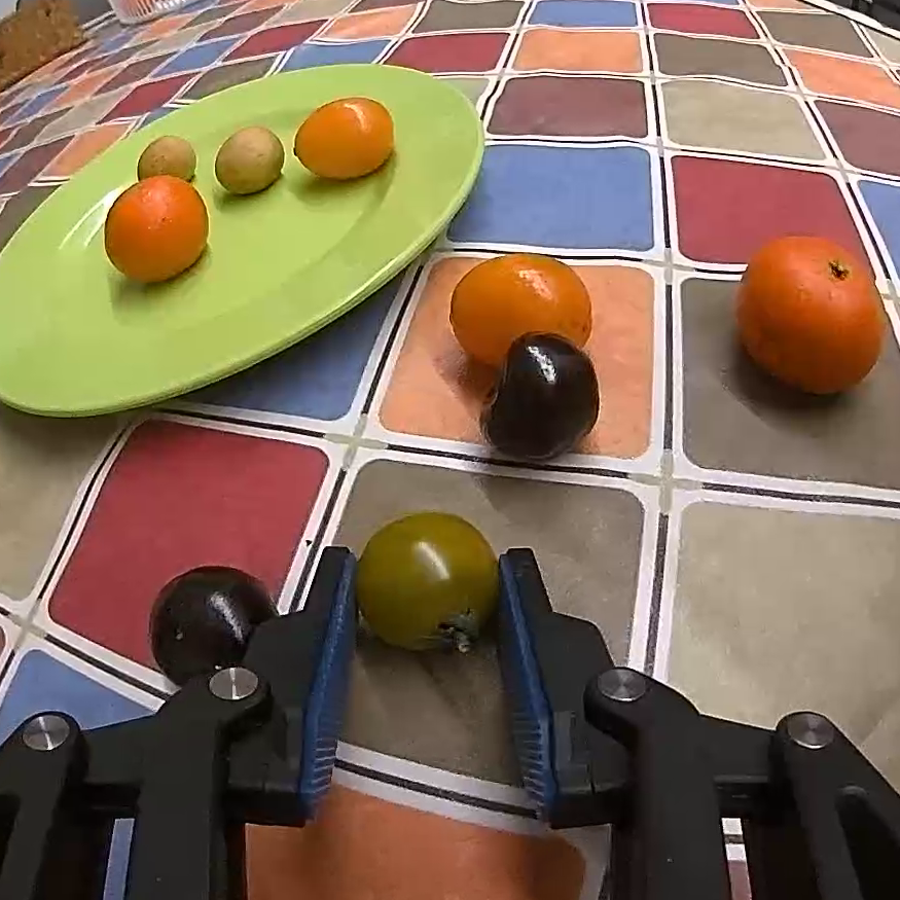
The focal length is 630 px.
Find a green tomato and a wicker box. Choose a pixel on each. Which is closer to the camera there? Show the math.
Green tomato: at (429, 577), depth ≈ 10.8 cm
Wicker box: at (2, 58), depth ≈ 62.7 cm
Depths: 10.8 < 62.7
Closer to the camera: green tomato
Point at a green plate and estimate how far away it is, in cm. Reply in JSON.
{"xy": [105, 346], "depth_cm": 19.3}
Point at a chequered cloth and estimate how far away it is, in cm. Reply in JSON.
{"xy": [794, 119], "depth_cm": 22.5}
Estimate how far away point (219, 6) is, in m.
0.56
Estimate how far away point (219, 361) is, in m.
0.16
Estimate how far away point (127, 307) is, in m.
0.21
